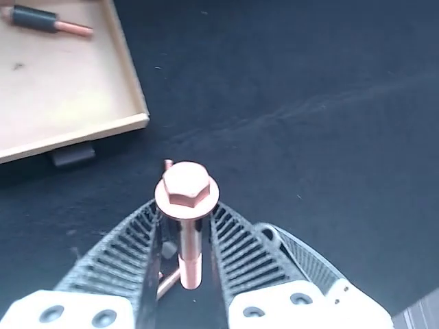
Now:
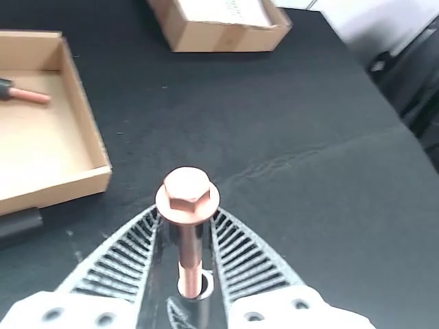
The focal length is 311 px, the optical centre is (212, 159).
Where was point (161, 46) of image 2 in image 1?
out of view
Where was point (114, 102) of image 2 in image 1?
[155, 32]
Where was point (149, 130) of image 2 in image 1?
[187, 64]
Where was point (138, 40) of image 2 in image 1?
out of view
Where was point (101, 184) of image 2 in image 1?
[140, 125]
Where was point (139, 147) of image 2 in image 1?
[177, 84]
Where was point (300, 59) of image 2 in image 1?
out of view
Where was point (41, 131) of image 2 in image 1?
[87, 67]
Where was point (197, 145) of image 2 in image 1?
[234, 82]
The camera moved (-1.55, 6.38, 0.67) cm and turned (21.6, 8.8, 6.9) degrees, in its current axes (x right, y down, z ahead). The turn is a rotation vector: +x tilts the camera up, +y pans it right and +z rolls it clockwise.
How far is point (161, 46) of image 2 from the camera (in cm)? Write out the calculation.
In image 1: out of view, so can't triangulate
Estimated depth ≈ 39.6 cm
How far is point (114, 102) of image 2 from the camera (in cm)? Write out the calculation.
In image 1: (155, 32)
Lens distortion: small
With the camera's turn undone = (155, 32) rotated by (-21.6, -8.8, -6.9) degrees = (102, 163)
Shift in y = 163 - 102 = 61 px
Pixels from centre = 163 - 159 = 4 px
Depth = (focal length * move down - pixels from centre * move ahead) / shift = (311 * 6.38 - 4 * 0.67) / 61 = (1984.18 - 2.68) / 61 = 1981.5 / 61 = 32.5 cm
